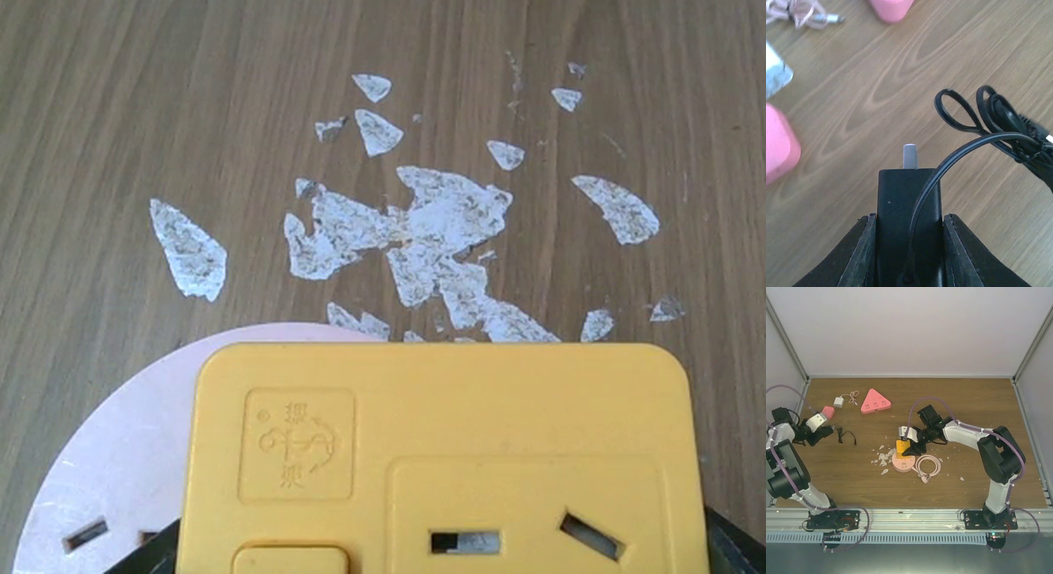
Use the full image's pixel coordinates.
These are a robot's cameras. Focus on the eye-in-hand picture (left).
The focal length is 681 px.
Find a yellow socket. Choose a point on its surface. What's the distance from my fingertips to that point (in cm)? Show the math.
Where the fingertips would meet: at (442, 549), depth ≈ 9.6 cm
Yellow socket: at (437, 470), depth ≈ 7.6 cm
Forward = object depth - fingertip depth = 7.6 - 9.6 = -2.0 cm
Right of the fingertips ≈ -0.1 cm
Down from the fingertips ≈ -1.6 cm
Distance = √(forward² + right² + down²) = √((-2.0)² + (-0.1)² + (-1.6)²) = 2.6 cm
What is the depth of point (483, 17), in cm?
21.3
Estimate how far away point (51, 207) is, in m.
0.193
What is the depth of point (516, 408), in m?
0.079
